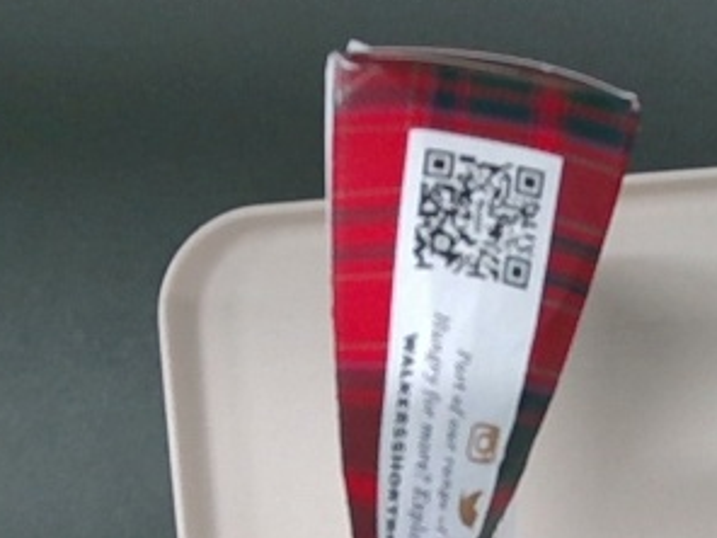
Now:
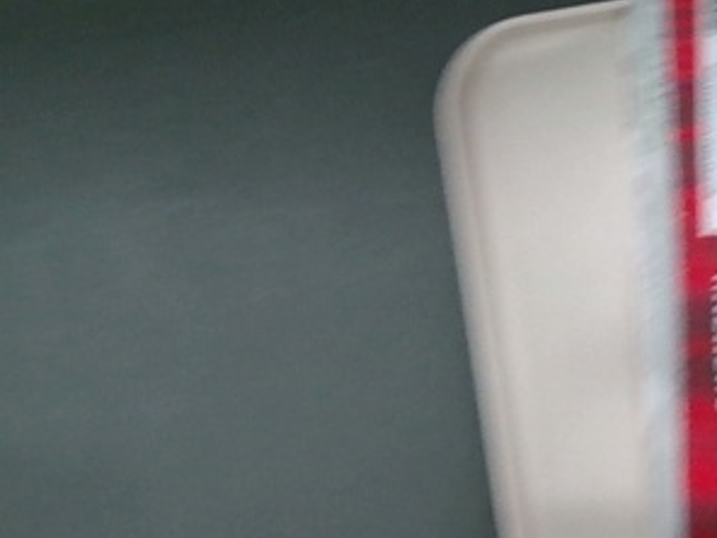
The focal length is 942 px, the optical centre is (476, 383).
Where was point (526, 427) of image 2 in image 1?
out of view
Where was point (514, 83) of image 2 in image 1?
[248, 283]
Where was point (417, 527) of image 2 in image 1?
out of view
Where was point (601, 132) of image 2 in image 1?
hidden
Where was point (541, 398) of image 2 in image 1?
out of view
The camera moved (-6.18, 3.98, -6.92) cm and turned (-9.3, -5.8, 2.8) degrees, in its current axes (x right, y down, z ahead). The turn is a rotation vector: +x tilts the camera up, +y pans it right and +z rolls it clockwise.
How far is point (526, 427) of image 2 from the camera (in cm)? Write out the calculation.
Same point in image 1: out of view, so can't triangulate
Depth by eye ≈ 39.2 cm
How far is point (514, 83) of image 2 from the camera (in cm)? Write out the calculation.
Same point in image 1: (248, 283)
Lens distortion: small
With the camera's turn undone = (248, 283) rotated by (9.3, 5.8, -2.8) degrees = (333, 137)
Shift in x = 333 - 514 = -181 px
Pixels from centre = 333 - 476 = -143 px
Depth = (focal length * move right - pixels from centre * move ahead) / shift = (942 * (-6.18) - (-143) * (-6.92)) / (-181) = (-5821.56 - 989.56) / (-181) = -6811.12 / (-181) = 37.6 cm
